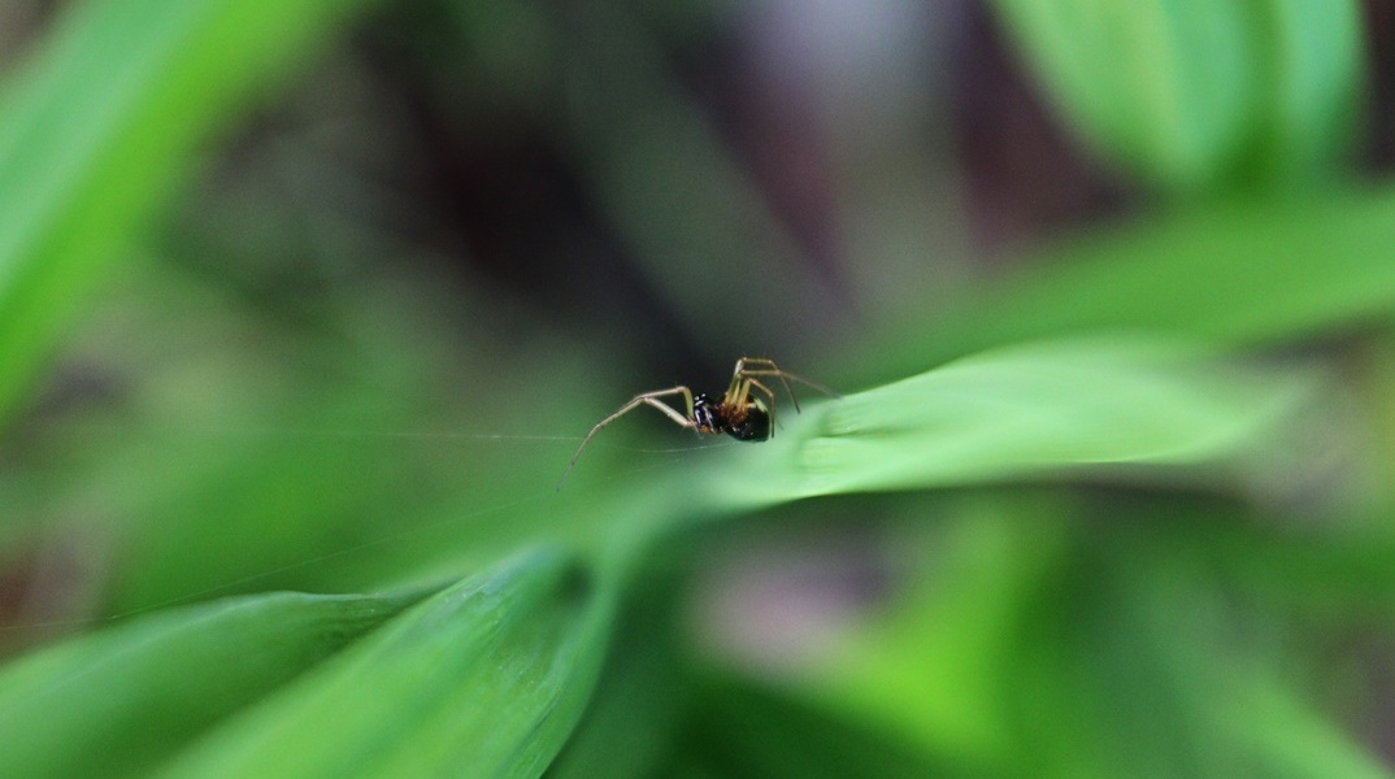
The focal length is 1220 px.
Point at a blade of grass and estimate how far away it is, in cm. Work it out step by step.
Location: (1029, 425)
Opposite edges: (689, 475), (1319, 386)
Size in the image = √((1319 - 689)² + (475 - 386)²) = 636 px
True size ≈ 3.2 cm
Depth = focal length · true size / size in the image = 1220 · 3.2 / 636 = 6.1 cm
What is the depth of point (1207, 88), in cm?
8.3
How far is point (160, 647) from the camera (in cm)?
5.2
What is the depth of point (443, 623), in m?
0.053
